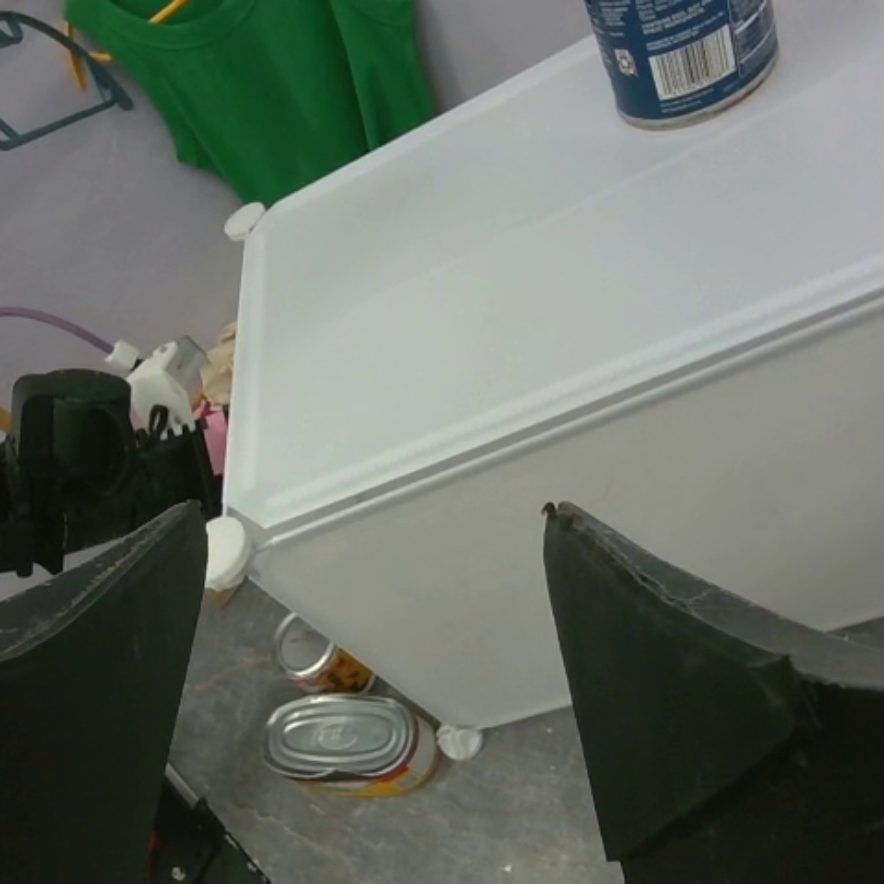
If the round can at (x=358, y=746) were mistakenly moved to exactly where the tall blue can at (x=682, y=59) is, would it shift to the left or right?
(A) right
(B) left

(A) right

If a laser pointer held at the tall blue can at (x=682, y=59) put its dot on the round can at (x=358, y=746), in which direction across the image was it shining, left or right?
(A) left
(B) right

(A) left

